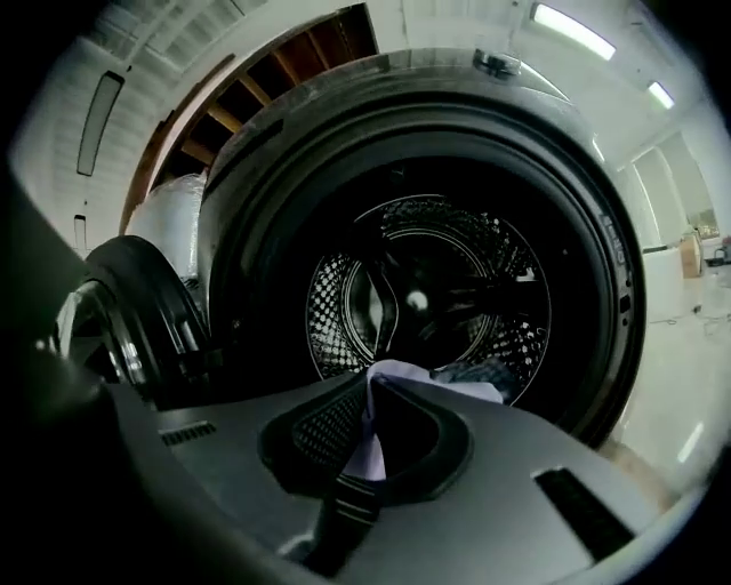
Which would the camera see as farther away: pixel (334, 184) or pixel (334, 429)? pixel (334, 184)
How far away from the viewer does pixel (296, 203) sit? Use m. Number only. 0.144
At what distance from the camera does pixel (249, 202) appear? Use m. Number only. 0.150
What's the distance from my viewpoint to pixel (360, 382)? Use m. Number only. 0.096
